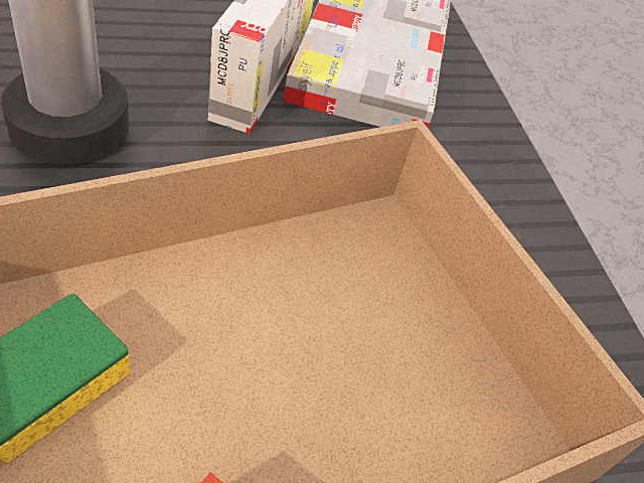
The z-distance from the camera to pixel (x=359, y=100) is 23.4 inches.
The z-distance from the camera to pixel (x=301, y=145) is 18.2 inches.
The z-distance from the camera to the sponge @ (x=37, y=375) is 14.3 inches.
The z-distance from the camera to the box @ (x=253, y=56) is 20.4 inches.
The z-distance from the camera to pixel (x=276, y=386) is 16.4 inches.
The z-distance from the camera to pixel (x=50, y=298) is 17.0 inches.
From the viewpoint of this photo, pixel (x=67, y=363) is 14.7 inches away.
